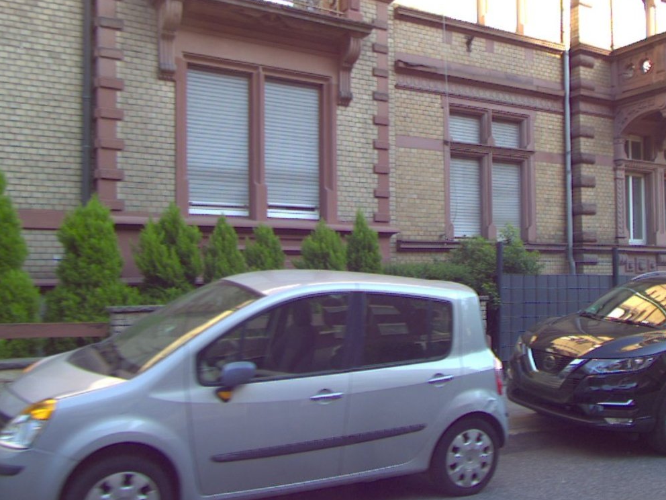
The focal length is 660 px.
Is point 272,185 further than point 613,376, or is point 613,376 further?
point 272,185

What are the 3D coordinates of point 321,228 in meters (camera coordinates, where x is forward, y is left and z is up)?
(9.07, 0.15, 0.29)

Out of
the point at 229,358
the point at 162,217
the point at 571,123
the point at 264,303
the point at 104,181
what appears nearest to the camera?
the point at 229,358

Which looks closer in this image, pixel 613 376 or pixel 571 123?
pixel 613 376

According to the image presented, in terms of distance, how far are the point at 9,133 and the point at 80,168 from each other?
2.99 ft

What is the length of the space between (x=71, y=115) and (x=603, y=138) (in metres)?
10.2

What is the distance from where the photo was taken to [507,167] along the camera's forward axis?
1287 centimetres

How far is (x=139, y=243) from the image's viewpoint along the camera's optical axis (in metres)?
8.24

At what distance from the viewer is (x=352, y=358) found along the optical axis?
4492 millimetres

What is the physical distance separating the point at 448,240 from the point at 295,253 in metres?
3.72

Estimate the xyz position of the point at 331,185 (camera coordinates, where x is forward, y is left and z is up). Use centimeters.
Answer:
(1046, 0, 97)

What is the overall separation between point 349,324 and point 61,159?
590cm

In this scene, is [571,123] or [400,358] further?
[571,123]

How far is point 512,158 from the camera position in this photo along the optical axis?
42.3 feet

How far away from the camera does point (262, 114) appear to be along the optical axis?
10.2 metres

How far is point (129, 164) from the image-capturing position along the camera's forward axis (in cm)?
901

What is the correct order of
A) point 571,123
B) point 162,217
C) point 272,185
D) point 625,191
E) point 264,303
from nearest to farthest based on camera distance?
point 264,303, point 162,217, point 272,185, point 571,123, point 625,191

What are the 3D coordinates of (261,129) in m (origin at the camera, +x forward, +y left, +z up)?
(10.11, 1.08, 1.75)

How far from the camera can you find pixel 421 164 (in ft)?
38.1

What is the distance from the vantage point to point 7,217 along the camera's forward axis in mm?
7371

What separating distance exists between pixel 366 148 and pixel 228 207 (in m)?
2.51

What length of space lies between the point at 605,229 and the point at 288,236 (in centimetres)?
718

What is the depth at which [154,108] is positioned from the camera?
922cm
